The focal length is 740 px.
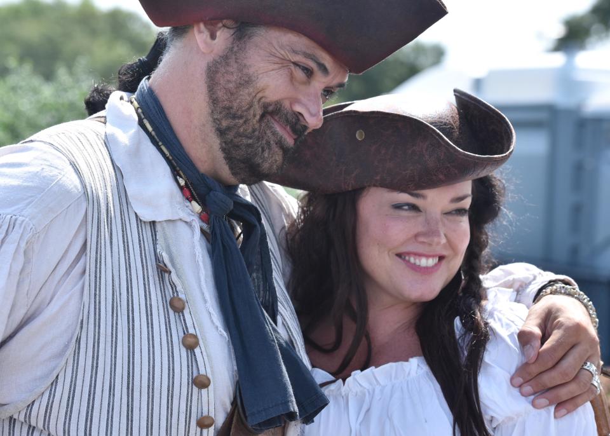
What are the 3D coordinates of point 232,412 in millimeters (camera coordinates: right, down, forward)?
(-190, 508, 1935)

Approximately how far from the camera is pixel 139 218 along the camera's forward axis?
1912mm

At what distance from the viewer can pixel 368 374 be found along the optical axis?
246 centimetres

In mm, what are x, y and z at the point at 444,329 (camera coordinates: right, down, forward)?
(483, 386, 2557)

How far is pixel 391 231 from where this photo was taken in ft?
8.44

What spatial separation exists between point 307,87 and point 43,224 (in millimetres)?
843

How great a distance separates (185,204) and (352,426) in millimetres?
925

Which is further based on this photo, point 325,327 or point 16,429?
point 325,327

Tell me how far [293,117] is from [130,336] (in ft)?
2.51

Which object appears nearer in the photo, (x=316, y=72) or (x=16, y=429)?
(x=16, y=429)

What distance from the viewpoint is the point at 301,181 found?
2.72 m

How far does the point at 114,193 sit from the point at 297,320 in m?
0.84

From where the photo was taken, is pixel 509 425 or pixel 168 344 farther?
pixel 509 425

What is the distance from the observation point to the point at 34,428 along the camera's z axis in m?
1.77

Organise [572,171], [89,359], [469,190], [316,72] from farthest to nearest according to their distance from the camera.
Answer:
[572,171]
[469,190]
[316,72]
[89,359]

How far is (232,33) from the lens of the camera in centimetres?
204

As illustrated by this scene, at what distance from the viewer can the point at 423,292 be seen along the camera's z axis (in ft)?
8.48

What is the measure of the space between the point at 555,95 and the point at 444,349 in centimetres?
562

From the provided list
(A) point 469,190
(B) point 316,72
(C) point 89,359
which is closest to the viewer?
(C) point 89,359

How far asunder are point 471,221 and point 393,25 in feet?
3.22

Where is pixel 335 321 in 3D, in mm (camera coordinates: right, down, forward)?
(113, 381, 2711)

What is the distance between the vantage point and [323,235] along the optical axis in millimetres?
2773

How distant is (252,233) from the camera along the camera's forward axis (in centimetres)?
218
